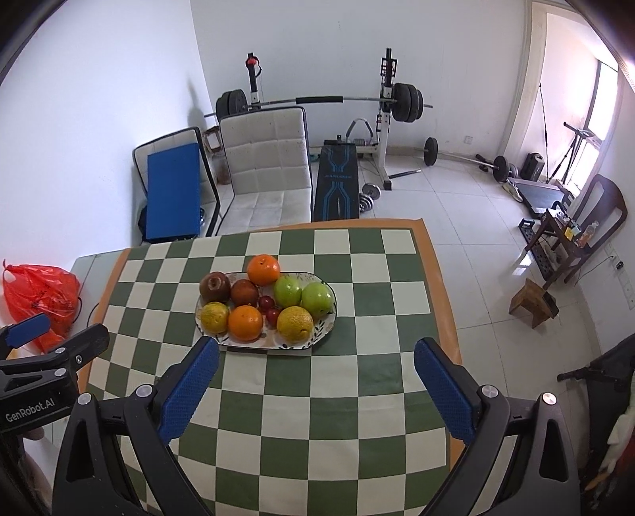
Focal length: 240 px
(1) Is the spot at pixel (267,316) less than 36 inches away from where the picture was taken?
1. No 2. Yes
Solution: 2.
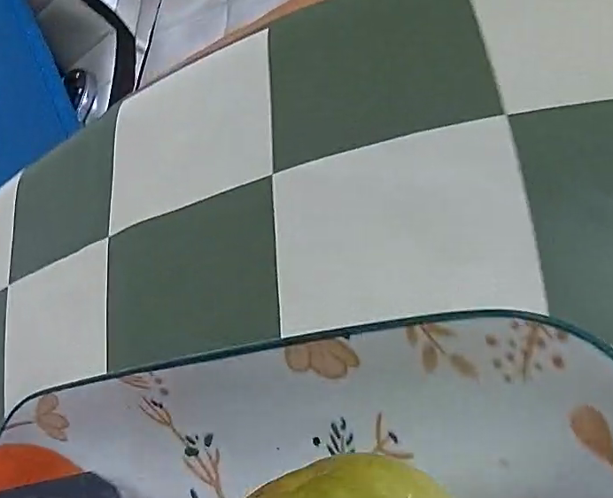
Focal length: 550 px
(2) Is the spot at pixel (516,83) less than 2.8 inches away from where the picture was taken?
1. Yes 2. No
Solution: 2.
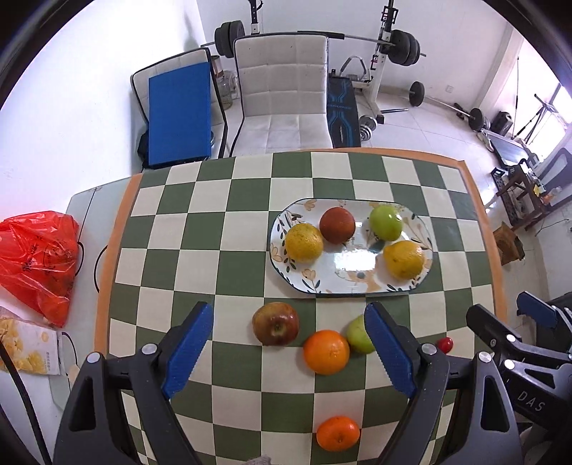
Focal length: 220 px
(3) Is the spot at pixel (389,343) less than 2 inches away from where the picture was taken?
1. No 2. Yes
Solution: 1.
